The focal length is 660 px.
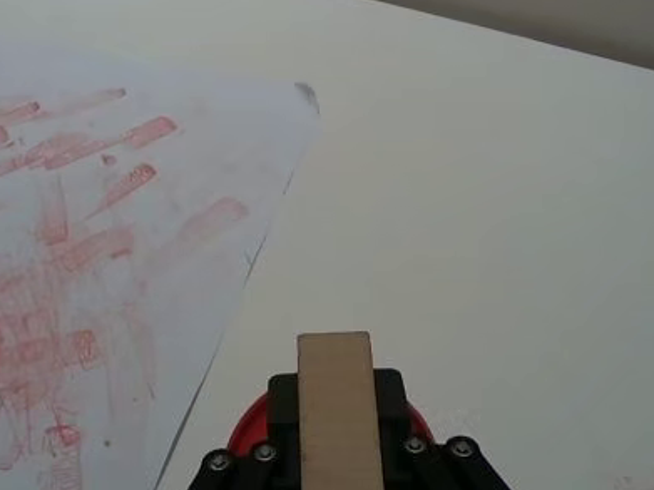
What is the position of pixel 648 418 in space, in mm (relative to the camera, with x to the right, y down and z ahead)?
(100, 54, 206)

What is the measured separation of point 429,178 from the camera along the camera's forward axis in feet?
0.823

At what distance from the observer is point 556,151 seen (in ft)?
0.822

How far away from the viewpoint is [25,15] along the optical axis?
0.306 metres

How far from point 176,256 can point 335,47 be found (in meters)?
0.116

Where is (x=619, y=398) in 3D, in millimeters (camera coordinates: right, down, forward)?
(92, 48, 209)

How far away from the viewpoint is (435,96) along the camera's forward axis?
0.268 meters

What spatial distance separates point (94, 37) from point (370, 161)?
0.470 ft

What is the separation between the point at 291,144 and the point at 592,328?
13.0 cm

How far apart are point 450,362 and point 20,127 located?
0.656 ft

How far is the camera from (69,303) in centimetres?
23.6

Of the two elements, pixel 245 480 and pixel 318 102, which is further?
pixel 318 102

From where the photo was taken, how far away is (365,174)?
9.98 inches

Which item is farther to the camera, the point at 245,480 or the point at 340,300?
the point at 340,300

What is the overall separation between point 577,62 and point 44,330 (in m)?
0.233

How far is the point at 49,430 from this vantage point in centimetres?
21.6

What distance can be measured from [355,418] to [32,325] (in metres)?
0.141

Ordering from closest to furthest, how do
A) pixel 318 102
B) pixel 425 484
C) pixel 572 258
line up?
1. pixel 425 484
2. pixel 572 258
3. pixel 318 102

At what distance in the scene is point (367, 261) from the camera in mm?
238

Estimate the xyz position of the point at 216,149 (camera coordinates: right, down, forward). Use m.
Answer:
(-0.044, -0.038, 0.262)

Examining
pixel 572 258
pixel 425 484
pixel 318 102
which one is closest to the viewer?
pixel 425 484

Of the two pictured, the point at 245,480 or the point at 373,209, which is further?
the point at 373,209

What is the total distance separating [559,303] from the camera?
225 millimetres
